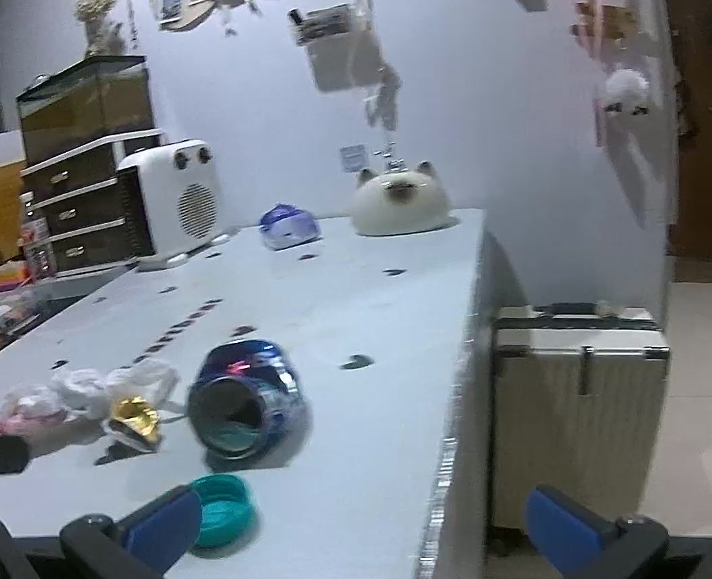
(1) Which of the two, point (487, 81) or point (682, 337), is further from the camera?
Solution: point (682, 337)
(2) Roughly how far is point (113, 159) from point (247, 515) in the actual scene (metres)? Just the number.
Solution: 0.954
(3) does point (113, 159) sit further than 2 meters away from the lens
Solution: no
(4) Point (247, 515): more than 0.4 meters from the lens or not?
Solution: no
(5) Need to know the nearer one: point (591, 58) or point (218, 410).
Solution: point (218, 410)
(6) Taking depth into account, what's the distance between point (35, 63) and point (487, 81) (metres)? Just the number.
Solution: 1.264
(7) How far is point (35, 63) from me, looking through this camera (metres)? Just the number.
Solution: 1.180
